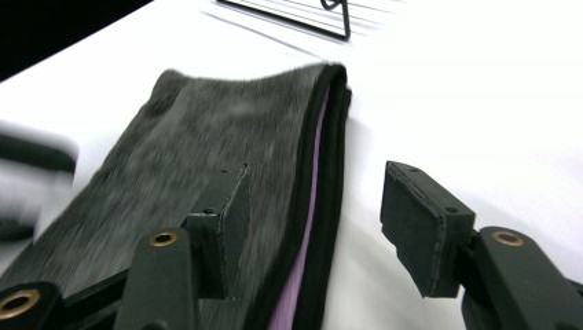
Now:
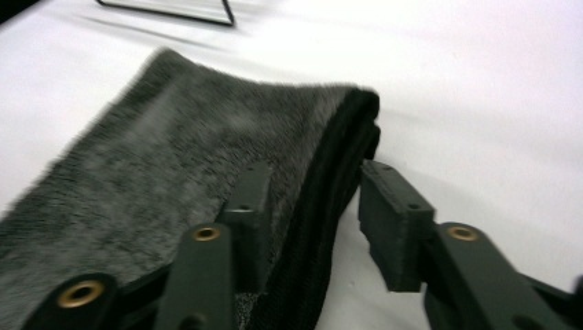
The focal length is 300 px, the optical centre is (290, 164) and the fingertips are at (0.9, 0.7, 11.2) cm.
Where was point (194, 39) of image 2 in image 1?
[303, 46]
